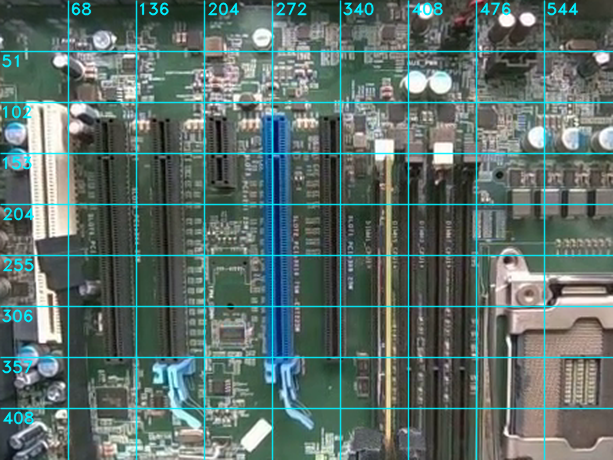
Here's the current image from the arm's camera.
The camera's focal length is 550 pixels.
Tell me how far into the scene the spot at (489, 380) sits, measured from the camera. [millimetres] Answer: 200 mm
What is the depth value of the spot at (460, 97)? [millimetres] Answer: 205 mm
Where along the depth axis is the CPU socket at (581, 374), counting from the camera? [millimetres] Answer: 199 mm
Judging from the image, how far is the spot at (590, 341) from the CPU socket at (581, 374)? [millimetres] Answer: 13 mm
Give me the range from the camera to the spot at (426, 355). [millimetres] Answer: 204 mm
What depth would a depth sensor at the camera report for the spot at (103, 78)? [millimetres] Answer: 216 mm
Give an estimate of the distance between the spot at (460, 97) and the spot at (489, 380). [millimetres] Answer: 108 mm
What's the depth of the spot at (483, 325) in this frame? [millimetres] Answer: 203 mm
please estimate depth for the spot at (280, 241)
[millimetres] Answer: 203 mm
